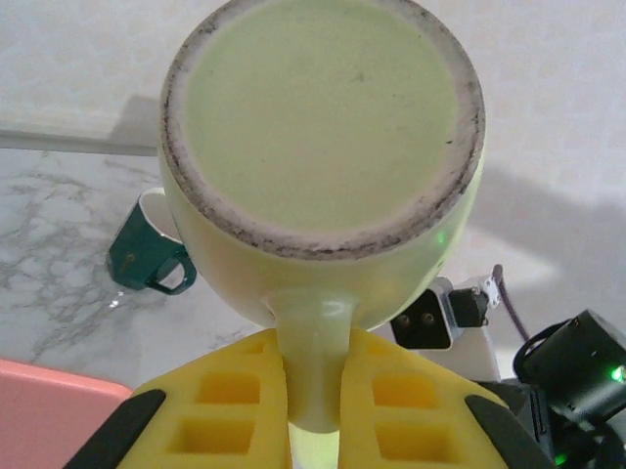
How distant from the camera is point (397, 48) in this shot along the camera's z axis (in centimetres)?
6.8

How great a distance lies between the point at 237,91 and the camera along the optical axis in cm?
6.7

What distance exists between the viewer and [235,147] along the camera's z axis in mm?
65

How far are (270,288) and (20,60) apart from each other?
52.8 centimetres

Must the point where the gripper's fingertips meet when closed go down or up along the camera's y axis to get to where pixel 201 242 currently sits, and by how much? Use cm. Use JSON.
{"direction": "up", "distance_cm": 2.8}

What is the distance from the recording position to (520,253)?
22.33 inches

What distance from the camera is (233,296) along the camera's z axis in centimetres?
8.3

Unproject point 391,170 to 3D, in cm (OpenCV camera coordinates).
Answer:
(1.3, -1.0, 6.2)

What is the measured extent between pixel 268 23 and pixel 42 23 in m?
0.486

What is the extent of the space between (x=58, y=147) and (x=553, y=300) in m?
0.746

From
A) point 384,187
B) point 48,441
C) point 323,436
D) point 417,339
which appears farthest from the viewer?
point 48,441

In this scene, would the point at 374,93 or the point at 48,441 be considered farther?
the point at 48,441

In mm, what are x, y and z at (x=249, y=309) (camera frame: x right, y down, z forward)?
(-13, 17, 84)

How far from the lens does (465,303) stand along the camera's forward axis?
0.236 metres

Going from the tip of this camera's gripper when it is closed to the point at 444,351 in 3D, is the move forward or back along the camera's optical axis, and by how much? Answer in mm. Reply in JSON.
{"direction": "forward", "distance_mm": 147}

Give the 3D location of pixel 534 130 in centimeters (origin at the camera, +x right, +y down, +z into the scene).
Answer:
(31.6, -14.5, 53.8)

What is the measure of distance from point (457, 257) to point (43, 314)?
1.804ft

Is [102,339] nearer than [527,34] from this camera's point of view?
Yes

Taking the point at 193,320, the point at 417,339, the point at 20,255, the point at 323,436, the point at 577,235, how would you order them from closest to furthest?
the point at 323,436 < the point at 417,339 < the point at 20,255 < the point at 193,320 < the point at 577,235

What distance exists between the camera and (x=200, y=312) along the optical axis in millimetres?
515

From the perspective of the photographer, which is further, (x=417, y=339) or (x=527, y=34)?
(x=527, y=34)

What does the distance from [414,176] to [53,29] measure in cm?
52.4

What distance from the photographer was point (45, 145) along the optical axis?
0.521m

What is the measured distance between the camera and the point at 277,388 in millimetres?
66

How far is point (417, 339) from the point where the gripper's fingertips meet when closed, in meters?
0.175

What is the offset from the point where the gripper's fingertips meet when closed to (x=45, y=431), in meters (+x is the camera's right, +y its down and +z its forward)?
(-0.220, 0.134, 0.218)

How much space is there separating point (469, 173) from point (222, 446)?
0.191ft
